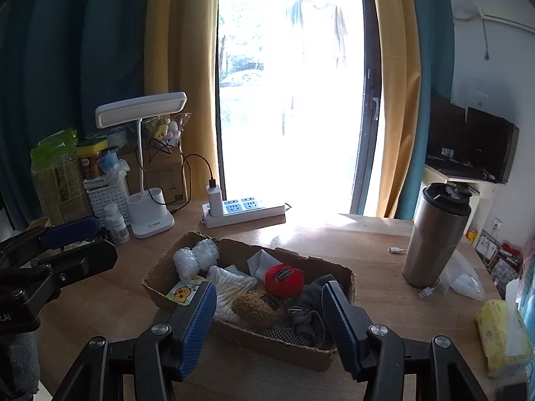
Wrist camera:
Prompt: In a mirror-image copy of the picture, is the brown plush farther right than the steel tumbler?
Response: yes

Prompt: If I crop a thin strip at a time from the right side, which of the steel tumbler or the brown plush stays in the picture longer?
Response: the brown plush

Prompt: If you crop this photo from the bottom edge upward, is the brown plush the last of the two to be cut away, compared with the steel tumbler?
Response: no

